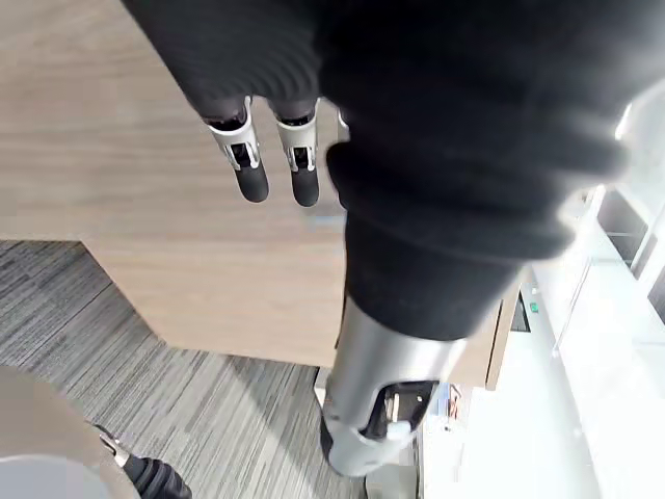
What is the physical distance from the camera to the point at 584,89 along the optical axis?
0.064m

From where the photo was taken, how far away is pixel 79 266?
667 millimetres

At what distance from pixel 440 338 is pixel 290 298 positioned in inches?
20.80

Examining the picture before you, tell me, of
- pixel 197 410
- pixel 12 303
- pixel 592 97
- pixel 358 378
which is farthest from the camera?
pixel 197 410

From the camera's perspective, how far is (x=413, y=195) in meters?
0.083

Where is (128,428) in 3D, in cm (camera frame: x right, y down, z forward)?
(-52.0, 41.5, 76.5)

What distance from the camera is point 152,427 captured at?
2.701ft

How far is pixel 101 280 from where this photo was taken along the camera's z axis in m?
0.710

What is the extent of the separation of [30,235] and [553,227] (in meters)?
0.898

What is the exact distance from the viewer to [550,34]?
58mm

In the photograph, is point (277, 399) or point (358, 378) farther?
point (277, 399)

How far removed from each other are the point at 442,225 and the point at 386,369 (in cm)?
7.1

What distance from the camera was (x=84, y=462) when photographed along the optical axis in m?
0.150

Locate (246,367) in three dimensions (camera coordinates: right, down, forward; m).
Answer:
(-0.367, 0.420, 1.213)

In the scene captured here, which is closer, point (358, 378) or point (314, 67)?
point (314, 67)

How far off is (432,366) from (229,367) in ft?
3.723

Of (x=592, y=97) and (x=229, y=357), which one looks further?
(x=229, y=357)

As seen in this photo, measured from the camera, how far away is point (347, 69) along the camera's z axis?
78 millimetres

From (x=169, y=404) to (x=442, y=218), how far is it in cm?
103.0

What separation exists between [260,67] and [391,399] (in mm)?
137

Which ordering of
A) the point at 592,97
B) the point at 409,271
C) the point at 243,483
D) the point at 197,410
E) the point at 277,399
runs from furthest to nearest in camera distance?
the point at 277,399 > the point at 243,483 > the point at 197,410 > the point at 409,271 > the point at 592,97

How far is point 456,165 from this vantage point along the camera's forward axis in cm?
7.5

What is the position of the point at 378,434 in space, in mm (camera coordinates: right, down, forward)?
(17, 81, 146)
